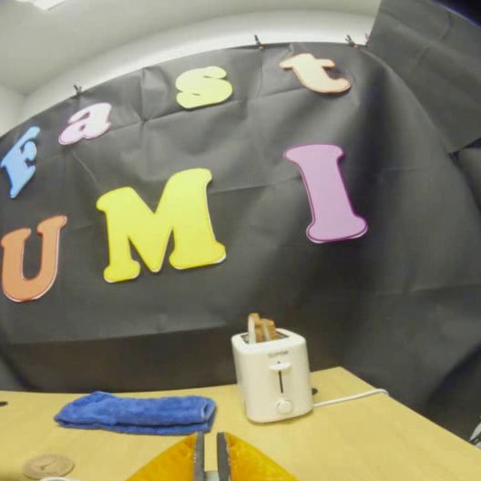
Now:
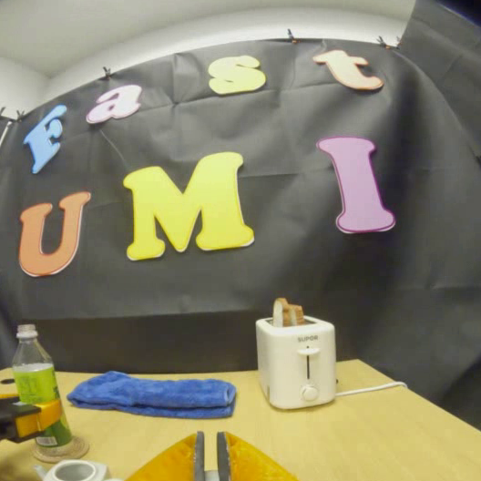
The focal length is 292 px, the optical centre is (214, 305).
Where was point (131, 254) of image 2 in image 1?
[108, 276]
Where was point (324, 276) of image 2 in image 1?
[298, 287]
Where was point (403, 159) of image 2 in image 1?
[373, 162]
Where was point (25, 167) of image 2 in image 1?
[3, 191]
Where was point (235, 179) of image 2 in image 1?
[205, 195]
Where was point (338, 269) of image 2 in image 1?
[312, 279]
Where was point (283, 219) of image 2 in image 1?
[254, 232]
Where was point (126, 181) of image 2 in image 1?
[99, 203]
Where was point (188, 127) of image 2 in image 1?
[157, 145]
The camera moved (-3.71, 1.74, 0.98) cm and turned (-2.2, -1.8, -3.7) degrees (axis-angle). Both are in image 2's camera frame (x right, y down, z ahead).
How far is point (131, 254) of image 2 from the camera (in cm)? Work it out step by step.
Match in image 1: (108, 276)
Lens distortion: too large to triangulate
Estimated depth ≈ 77.2 cm
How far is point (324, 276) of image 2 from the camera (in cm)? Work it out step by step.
Match in image 1: (298, 287)
Lens distortion: too large to triangulate
Estimated depth ≈ 65.1 cm
